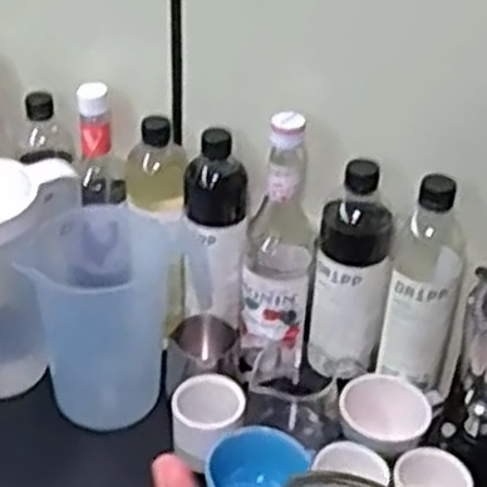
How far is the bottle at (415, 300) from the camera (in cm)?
81.6
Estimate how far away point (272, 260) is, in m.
0.801
